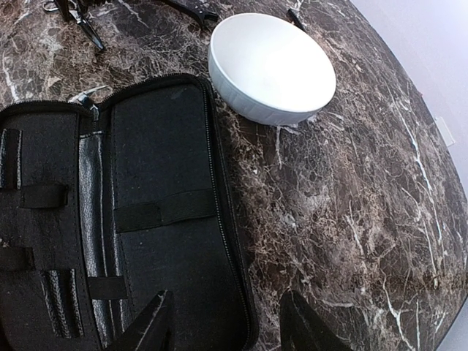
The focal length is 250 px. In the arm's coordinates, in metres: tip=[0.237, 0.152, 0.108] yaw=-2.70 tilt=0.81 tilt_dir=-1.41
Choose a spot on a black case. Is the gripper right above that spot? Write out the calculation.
Black case: pixel (121, 243)
Where the gripper would land: (199, 285)
Error right in the picture ≈ -0.057 m
Error up in the picture ≈ 0.027 m
Picture right, in the arm's axes = (cos(yaw), sin(yaw)) = (cos(-2.70), sin(-2.70)) = (-0.904, -0.427)
Picture up, in the arm's axes = (-sin(yaw), cos(yaw)) = (0.427, -0.904)
Move = error right * picture right + error up * picture up = -0.057 * (-0.904, -0.427) + 0.027 * (0.427, -0.904) = (0.063, 0.000) m
New position = tip + move = (0.237, 0.152) + (0.063, 0.000) = (0.300, 0.152) m
Distance to move = sqrt(0.063^2 + 0.000^2) = 0.063 m
Lined up (within 0.02 m)? 0.063 >= 0.02, so no
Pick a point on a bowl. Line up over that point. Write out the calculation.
Bowl: pixel (272, 73)
Where the gripper would land: (199, 285)
Error right in the picture ≈ 0.070 m
Error up in the picture ≈ 0.199 m
Picture right, in the arm's axes = (cos(yaw), sin(yaw)) = (cos(-2.70), sin(-2.70)) = (-0.904, -0.427)
Picture up, in the arm's axes = (-sin(yaw), cos(yaw)) = (0.427, -0.904)
Move = error right * picture right + error up * picture up = 0.070 * (-0.904, -0.427) + 0.199 * (0.427, -0.904) = (0.022, -0.210) m
New position = tip + move = (0.237, 0.152) + (0.022, -0.210) = (0.259, -0.058) m
Distance to move = sqrt(0.022^2 + (-0.210)^2) = 0.211 m
Already lined up (within 0.02 m)? 0.211 >= 0.02, so no
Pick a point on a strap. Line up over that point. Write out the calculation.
Strap: pixel (191, 205)
Where the gripper would land: (199, 285)
Error right in the picture ≈ -0.007 m
Error up in the picture ≈ 0.054 m
Picture right, in the arm's axes = (cos(yaw), sin(yaw)) = (cos(-2.70), sin(-2.70)) = (-0.904, -0.427)
Picture up, in the arm's axes = (-sin(yaw), cos(yaw)) = (0.427, -0.904)
Move = error right * picture right + error up * picture up = -0.007 * (-0.904, -0.427) + 0.054 * (0.427, -0.904) = (0.029, -0.046) m
New position = tip + move = (0.237, 0.152) + (0.029, -0.046) = (0.266, 0.106) m
Distance to move = sqrt(0.029^2 + (-0.046)^2) = 0.054 m
Already lined up (within 0.02 m)? 0.054 >= 0.02, so no
